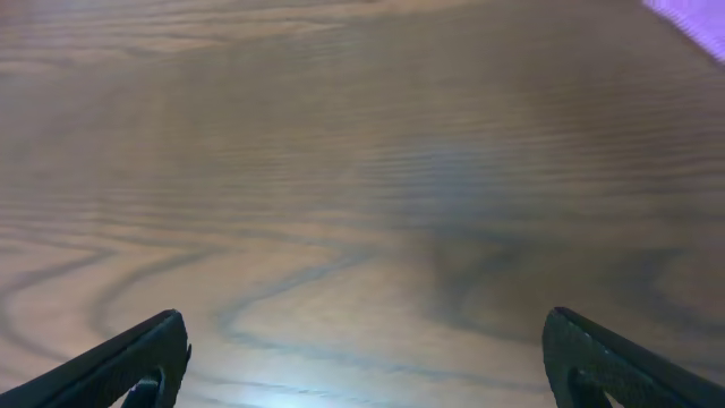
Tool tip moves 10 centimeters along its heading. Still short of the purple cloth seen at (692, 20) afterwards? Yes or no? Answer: yes
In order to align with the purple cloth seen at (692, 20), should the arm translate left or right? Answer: right
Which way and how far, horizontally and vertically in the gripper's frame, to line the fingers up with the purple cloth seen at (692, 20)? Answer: right: 20.3 centimeters and up: 7.9 centimeters
